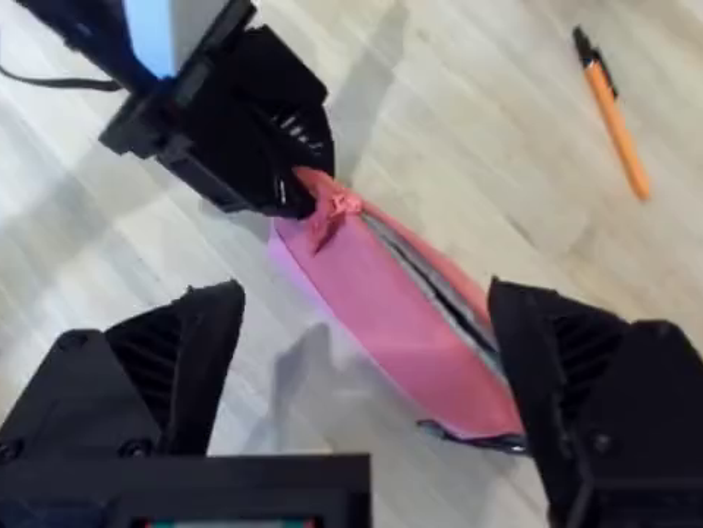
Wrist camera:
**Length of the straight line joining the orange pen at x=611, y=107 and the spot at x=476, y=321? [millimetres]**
I'd say 225 millimetres.

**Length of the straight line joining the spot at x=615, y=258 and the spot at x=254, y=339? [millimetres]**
I'd say 279 millimetres.

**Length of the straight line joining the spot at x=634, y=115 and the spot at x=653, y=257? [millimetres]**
I'd say 114 millimetres.

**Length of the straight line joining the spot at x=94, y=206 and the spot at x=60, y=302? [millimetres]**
I'd say 78 millimetres.

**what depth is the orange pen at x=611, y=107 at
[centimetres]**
The camera is 40.9 centimetres from the orange pen at x=611, y=107.

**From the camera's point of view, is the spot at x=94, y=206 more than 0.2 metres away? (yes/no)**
yes

